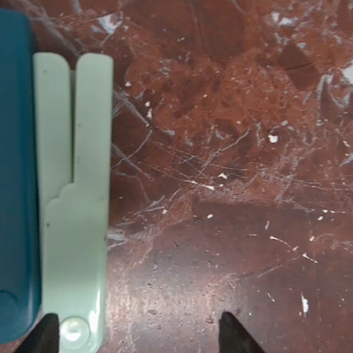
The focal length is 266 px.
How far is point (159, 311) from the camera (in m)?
0.167
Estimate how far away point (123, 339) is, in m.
0.164
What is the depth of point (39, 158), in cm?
12.8
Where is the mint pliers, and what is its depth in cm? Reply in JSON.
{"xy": [73, 196], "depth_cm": 12.9}
